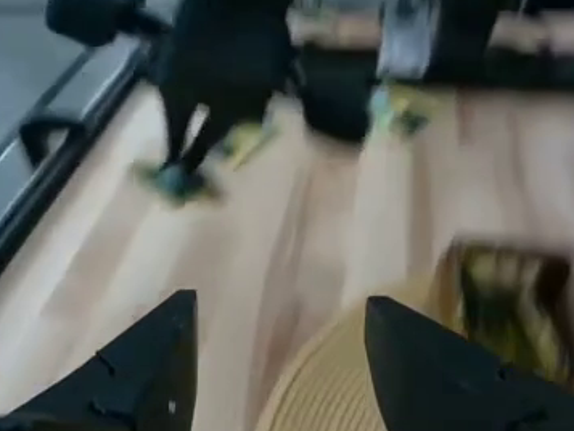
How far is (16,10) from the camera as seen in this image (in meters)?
3.020

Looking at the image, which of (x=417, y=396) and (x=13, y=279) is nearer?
(x=417, y=396)

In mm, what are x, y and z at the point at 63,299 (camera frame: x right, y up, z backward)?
(-170, -64, -381)

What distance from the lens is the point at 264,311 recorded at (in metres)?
0.371

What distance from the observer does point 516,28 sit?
618mm

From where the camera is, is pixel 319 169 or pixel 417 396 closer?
pixel 417 396

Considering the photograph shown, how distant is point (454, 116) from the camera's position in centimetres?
53.5

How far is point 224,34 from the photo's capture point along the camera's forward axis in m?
0.253

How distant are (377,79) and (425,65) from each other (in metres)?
0.051

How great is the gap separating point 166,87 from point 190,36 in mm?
40

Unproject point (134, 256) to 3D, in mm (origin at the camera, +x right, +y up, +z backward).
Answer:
(-124, -33, -412)

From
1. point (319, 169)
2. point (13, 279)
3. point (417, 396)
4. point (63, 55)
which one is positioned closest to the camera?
point (417, 396)

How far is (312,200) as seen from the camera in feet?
1.487

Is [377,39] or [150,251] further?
[377,39]

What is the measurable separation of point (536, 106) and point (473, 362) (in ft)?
1.728

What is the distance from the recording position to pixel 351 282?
1.271 ft

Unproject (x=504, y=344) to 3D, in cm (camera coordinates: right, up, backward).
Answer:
(11.3, -6.8, -28.2)

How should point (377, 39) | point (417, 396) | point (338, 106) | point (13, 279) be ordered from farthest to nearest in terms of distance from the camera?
point (377, 39) > point (13, 279) > point (338, 106) > point (417, 396)

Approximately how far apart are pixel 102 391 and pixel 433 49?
557mm

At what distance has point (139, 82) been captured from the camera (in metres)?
0.610

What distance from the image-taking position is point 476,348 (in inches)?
3.24

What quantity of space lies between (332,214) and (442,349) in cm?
35.9

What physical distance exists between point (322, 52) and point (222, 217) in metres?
0.279
